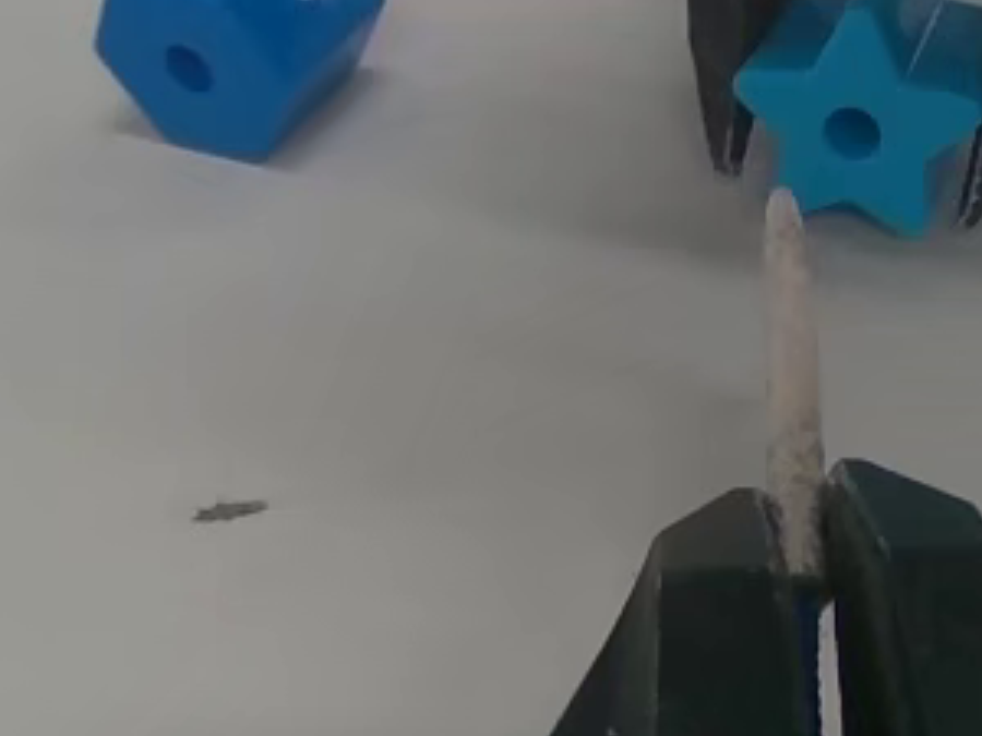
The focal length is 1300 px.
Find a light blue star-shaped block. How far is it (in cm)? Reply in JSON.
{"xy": [865, 80], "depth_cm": 16.2}
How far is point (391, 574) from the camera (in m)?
0.131
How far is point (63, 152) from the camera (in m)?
0.185
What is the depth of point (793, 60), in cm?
16.6
